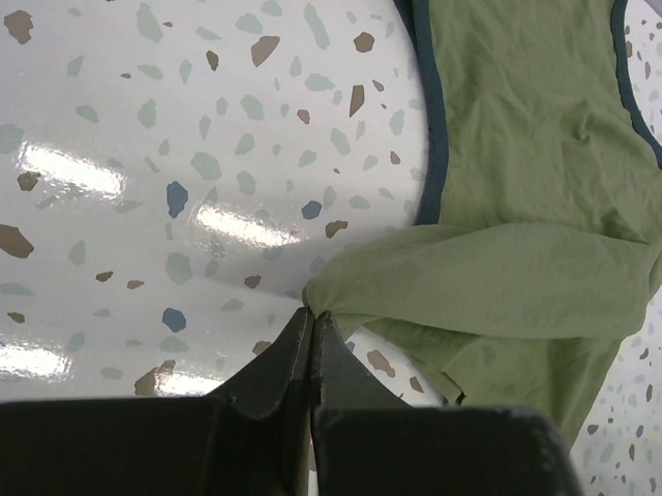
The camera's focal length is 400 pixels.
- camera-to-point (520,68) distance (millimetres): 374
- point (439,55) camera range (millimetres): 330
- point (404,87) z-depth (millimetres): 317
